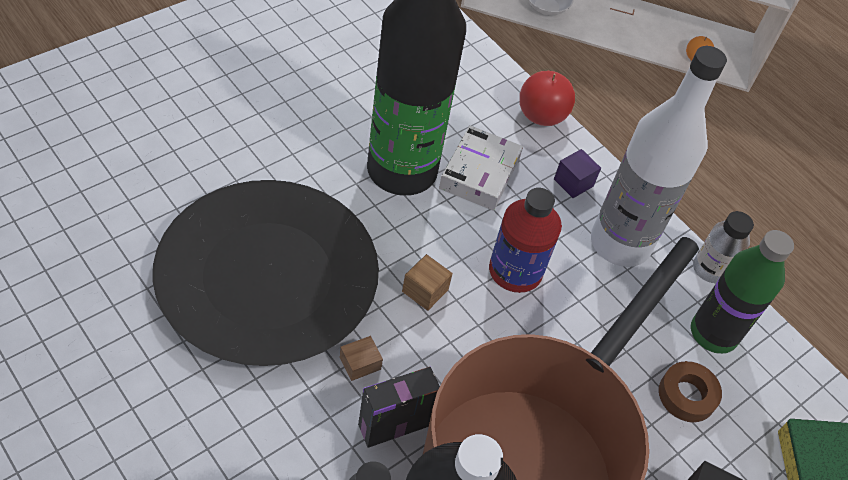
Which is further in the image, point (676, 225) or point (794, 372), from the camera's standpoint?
point (676, 225)

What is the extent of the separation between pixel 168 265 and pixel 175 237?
0.037 m

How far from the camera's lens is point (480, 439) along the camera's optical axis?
64.2 centimetres

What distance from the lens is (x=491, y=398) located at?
3.296ft

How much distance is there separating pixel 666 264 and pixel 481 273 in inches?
8.81

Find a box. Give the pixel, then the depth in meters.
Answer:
[397, 406], 0.905 meters

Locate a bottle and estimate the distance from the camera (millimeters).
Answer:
[525,242], 1016 millimeters

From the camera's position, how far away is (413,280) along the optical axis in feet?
3.414

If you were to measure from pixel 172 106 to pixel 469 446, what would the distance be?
0.719 m

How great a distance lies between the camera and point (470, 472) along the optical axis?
2.060 feet

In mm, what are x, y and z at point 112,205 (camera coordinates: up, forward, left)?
(39, 1096, 356)

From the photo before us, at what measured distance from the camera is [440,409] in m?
0.939

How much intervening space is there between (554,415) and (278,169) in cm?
43.9

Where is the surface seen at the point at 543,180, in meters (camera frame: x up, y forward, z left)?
(0.074, 1.194, -0.149)

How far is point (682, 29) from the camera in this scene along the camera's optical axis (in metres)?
2.328

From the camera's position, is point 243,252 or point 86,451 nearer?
point 86,451

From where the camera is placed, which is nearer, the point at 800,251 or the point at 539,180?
the point at 539,180

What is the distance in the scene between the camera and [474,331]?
1054mm

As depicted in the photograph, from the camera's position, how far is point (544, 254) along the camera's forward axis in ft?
3.399
